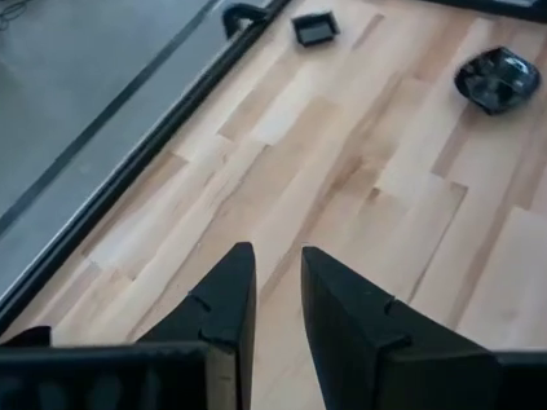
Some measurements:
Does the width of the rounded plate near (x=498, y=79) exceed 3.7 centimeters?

Yes.

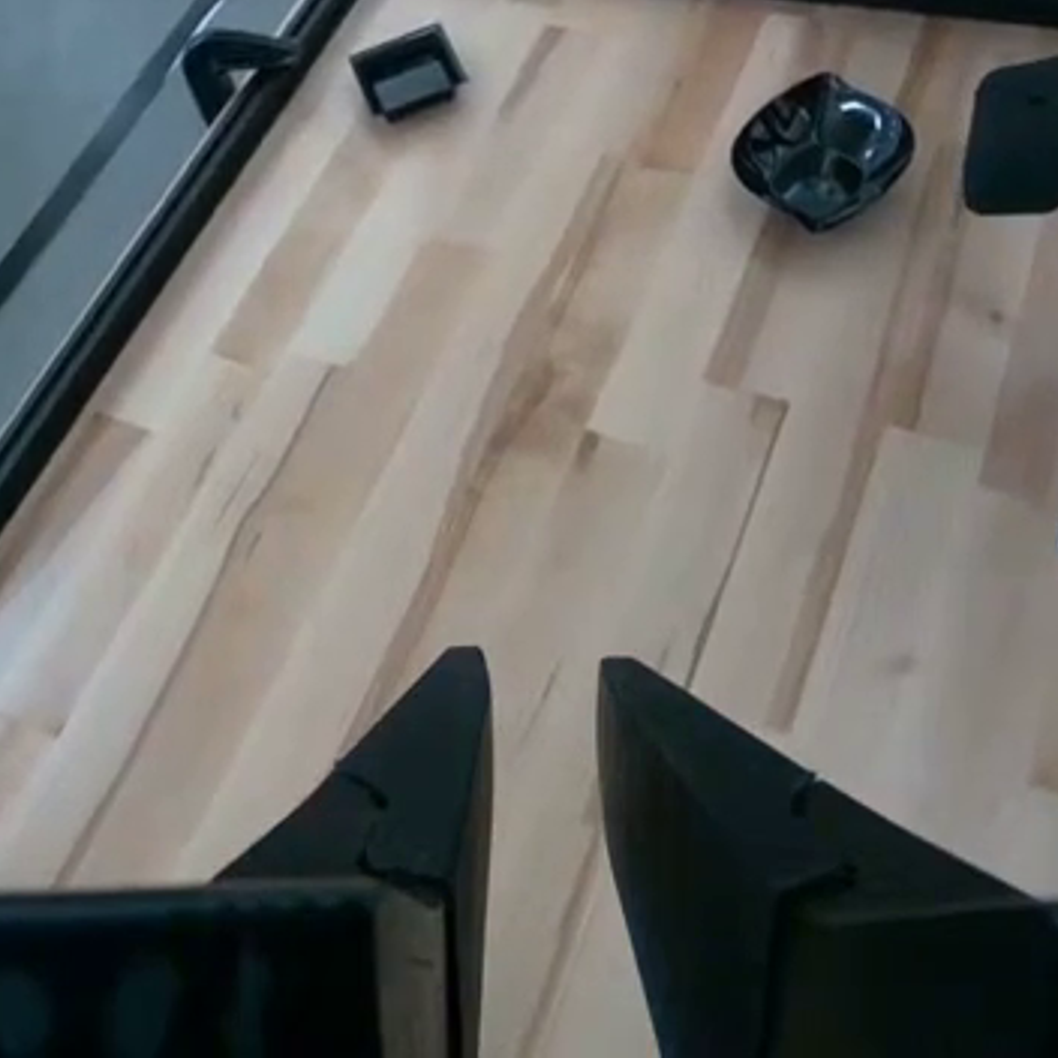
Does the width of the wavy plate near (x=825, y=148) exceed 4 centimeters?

Yes.

